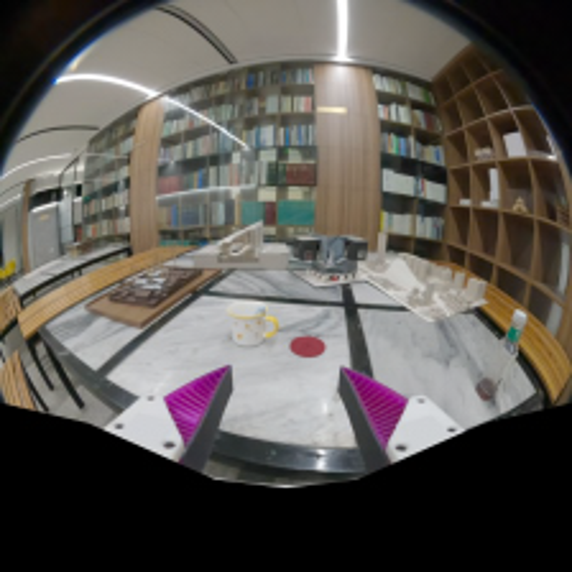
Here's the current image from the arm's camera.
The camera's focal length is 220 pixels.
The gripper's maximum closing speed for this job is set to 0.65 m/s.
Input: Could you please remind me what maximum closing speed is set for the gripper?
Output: The maximum closing speed is set to 0.65 m/s.
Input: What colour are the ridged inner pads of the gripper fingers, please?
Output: The ridged pads are a bright purple-magenta.
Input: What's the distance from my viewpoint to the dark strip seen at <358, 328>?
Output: 24.9 in.
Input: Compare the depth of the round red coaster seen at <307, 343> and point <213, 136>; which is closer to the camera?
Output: The round red coaster seen at <307, 343>.
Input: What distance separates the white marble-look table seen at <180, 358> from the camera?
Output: 18.7 in.
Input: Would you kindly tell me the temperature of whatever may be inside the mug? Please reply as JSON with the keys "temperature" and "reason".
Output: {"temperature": null, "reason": "A photo cannot show how warm or cold the contents are."}
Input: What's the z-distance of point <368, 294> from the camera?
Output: 34.7 in.
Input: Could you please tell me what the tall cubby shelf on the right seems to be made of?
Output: Wood, by the look of it
